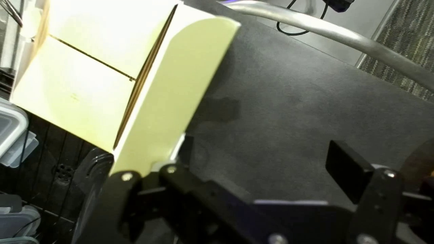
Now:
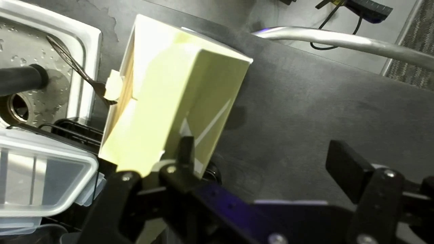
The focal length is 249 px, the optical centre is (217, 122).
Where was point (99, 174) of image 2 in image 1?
[29, 133]
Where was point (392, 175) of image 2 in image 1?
on the gripper
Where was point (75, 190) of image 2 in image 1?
[0, 148]
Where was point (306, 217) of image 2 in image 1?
on the gripper
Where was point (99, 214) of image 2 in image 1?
on the gripper
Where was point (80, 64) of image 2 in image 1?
[17, 9]
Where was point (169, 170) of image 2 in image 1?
on the gripper
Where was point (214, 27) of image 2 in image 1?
out of view
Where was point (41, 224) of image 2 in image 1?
out of view
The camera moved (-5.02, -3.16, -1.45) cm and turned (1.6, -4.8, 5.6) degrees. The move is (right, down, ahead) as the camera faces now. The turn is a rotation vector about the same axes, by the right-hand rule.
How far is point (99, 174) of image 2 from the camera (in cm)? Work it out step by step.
Same point in image 1: (29, 133)
Lens distortion: small
With the camera's turn undone = (29, 133) rotated by (-1.6, 4.8, -5.6) degrees = (62, 155)
Shift in x = 62 - 99 = -37 px
Pixels from centre = 62 - 217 = -155 px
Depth = (focal length * move right - pixels from centre * move ahead) / shift = (249 * (-5.02) - (-155) * (-1.45)) / (-37) = (-1249.98 - 224.75) / (-37) = -1474.73 / (-37) = 39.9 cm
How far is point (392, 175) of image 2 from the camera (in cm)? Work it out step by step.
Same point in image 1: it moves with the camera, so can't triangulate
Depth by eye ~ 11.6 cm
